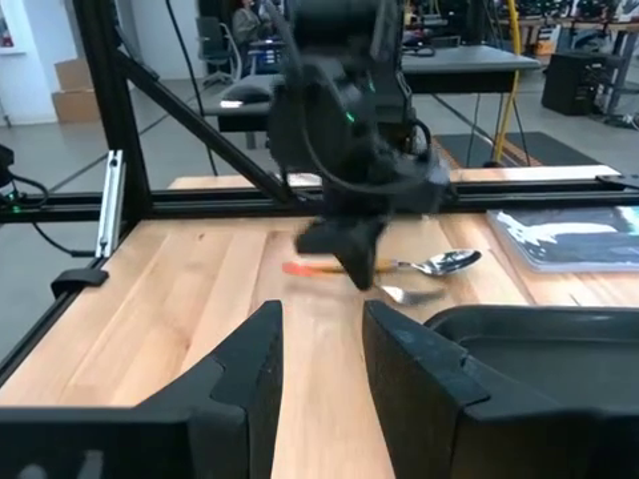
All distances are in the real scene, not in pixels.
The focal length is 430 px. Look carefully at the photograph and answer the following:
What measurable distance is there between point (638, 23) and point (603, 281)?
4623mm

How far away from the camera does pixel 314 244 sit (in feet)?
1.129

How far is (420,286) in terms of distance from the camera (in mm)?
457

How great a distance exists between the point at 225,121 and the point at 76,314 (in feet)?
2.372

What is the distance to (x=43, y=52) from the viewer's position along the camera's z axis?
4.138 metres

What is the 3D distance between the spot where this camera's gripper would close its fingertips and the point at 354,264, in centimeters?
30.7

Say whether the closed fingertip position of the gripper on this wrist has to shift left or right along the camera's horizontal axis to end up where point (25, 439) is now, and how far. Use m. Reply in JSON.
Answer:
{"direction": "left", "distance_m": 0.026}

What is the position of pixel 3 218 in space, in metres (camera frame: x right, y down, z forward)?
(-0.474, -0.031, 0.608)

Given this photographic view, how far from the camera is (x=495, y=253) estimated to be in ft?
1.688

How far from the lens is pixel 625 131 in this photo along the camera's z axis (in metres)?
3.815

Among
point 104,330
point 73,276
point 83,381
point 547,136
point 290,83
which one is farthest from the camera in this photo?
point 547,136

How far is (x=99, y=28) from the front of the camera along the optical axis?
1.626 feet

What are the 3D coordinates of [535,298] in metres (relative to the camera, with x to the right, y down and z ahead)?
(0.210, 0.058, 0.435)

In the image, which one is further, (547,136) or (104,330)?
(547,136)

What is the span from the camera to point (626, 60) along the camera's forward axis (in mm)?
3942

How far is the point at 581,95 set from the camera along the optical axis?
4.177 m

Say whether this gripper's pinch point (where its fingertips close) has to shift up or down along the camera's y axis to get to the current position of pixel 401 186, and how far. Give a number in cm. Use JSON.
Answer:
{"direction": "up", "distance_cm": 5.9}

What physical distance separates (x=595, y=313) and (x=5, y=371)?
0.514 metres

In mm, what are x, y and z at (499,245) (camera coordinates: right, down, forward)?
(214, 7, 530)

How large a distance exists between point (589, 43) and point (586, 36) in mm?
73

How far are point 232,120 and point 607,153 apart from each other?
3270 millimetres

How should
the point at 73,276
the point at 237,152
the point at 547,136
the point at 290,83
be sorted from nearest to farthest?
the point at 290,83 → the point at 73,276 → the point at 237,152 → the point at 547,136

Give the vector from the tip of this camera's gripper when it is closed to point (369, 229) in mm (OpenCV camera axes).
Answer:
(37, -27, 243)

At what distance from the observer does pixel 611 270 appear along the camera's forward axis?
1.563 feet

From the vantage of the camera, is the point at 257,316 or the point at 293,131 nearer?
the point at 257,316

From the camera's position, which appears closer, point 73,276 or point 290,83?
point 290,83

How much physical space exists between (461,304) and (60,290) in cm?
43.2
